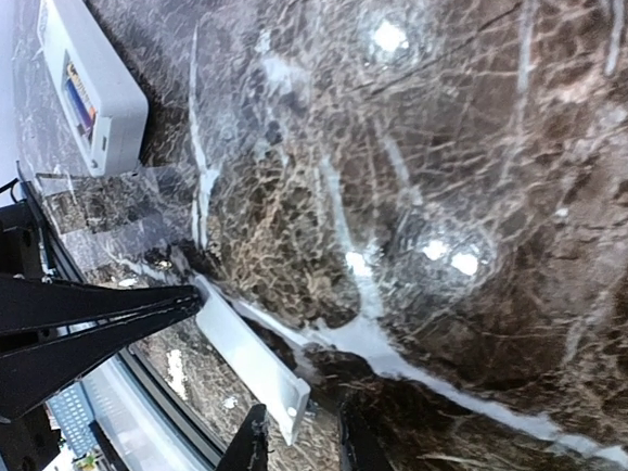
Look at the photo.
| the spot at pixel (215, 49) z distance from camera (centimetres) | 9.1 |
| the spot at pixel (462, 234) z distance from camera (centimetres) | 6.2 |
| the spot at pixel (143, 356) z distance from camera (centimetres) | 20.7 |
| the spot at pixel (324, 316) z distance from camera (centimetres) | 9.1 |
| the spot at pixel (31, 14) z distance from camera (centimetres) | 27.0 |
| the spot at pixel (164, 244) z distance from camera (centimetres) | 14.1 |
